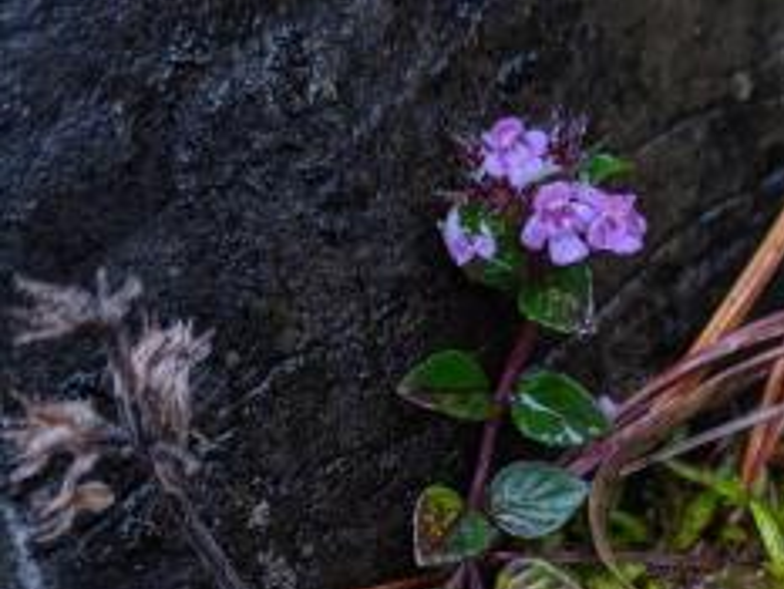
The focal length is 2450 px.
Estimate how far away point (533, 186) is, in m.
0.23
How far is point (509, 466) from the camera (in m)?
0.24
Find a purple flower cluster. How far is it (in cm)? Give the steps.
Pixel: (540, 200)
Edge pixels: (472, 186), (644, 223)
Size in pixels = sqrt((644 - 472)^2 + (223 - 186)^2) = 176 px
True size: about 1.6 cm
Depth = focal length * true size / size in pixels = 2450 * 1.6 / 176 = 22.3 cm
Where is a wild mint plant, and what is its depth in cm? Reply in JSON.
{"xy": [526, 499], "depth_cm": 23.9}
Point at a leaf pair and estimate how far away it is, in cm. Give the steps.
Pixel: (529, 398)
Edge pixels: (408, 375), (603, 422)
Size in pixels = sqrt((603 - 408)^2 + (422 - 375)^2) = 201 px
True size: about 1.9 cm
Depth = focal length * true size / size in pixels = 2450 * 1.9 / 201 = 23.2 cm
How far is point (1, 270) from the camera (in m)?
0.21
